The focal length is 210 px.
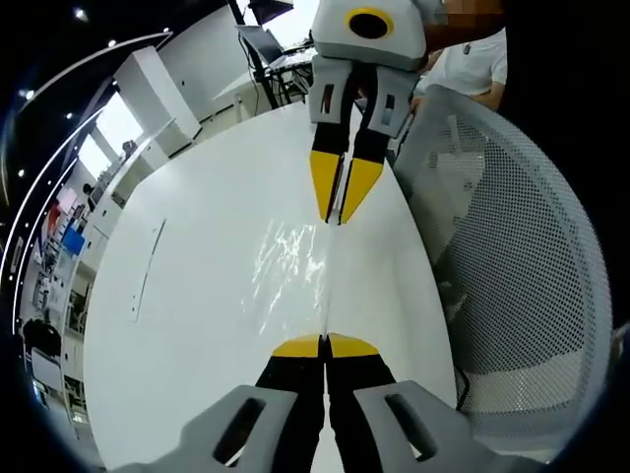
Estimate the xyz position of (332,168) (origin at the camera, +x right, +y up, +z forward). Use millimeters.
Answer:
(9, 50, 146)

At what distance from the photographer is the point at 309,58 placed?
0.567m

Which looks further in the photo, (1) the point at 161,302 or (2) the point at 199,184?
(2) the point at 199,184

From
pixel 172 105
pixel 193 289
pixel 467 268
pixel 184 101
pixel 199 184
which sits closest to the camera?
pixel 467 268

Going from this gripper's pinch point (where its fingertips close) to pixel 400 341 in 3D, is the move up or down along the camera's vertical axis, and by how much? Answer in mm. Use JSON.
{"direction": "down", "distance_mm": 64}

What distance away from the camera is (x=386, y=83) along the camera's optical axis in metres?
0.118

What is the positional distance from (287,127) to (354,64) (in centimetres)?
47.1

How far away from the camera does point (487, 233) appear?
0.175 metres

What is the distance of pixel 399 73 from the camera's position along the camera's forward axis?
112 millimetres

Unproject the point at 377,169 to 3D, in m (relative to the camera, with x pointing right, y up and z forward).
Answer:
(0.041, 0.048, 0.140)

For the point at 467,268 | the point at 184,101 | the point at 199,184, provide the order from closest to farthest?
the point at 467,268, the point at 199,184, the point at 184,101

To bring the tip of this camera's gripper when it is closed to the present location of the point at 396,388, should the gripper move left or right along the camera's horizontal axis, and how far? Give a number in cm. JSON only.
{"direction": "right", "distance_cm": 2.7}

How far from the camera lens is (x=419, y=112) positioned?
0.829 ft

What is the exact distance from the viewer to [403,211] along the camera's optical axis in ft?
0.938

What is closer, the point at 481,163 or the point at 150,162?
the point at 481,163

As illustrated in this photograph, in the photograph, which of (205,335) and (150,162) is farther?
(150,162)

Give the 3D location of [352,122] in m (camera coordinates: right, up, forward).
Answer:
(0.082, 0.286, 0.462)

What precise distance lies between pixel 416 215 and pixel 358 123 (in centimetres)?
29.5

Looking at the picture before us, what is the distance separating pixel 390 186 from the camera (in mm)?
318

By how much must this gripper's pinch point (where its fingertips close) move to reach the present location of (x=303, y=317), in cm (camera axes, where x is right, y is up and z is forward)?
(-1.8, -4.8, 11.8)

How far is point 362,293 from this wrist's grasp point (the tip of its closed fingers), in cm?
12.9

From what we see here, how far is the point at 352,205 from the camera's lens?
0.492 ft

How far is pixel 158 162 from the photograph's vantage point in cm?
223.6

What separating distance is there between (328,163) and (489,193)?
18.2 centimetres

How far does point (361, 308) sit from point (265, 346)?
0.130 m

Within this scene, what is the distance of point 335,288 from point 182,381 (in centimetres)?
29.6

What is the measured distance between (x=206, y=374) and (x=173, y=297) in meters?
0.170
